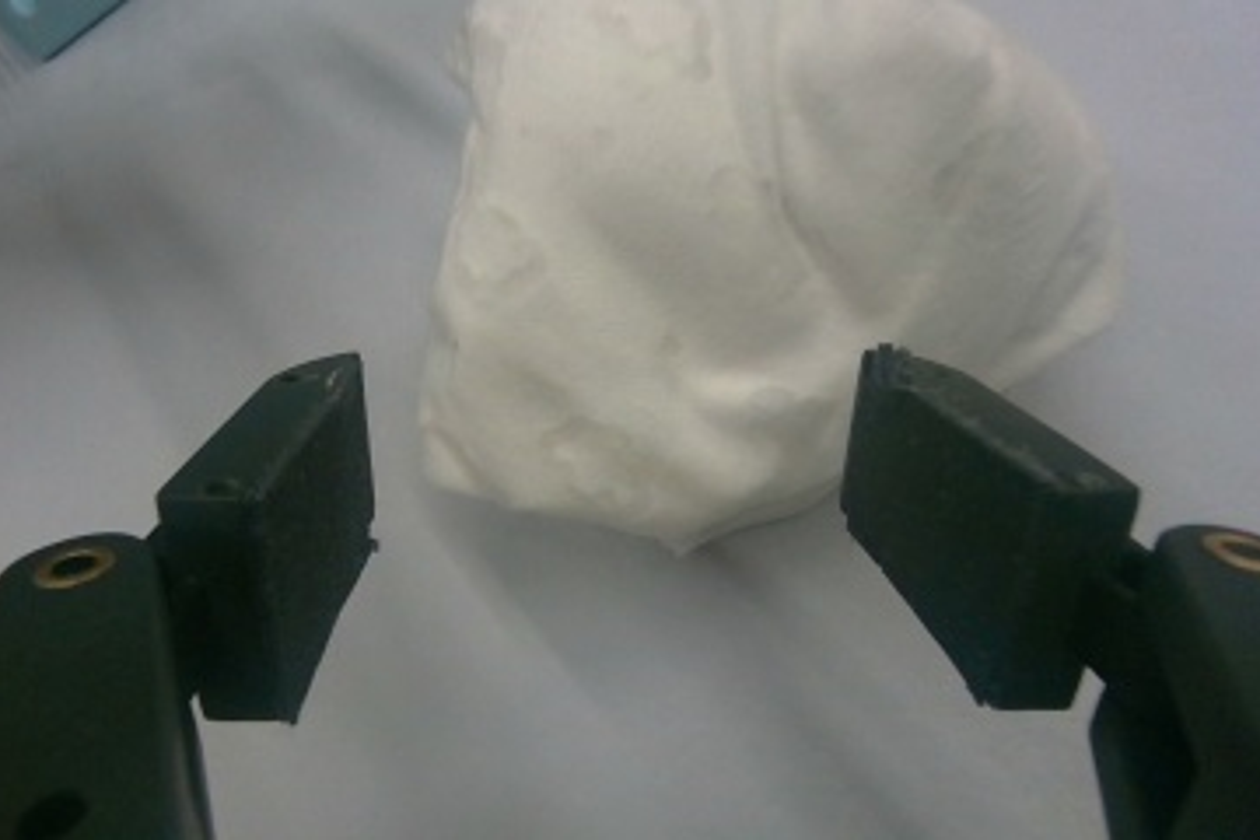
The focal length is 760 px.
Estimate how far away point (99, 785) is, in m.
0.050
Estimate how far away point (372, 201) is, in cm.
23.7
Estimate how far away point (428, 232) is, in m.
0.225
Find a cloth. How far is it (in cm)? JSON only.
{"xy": [761, 264], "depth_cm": 11.7}
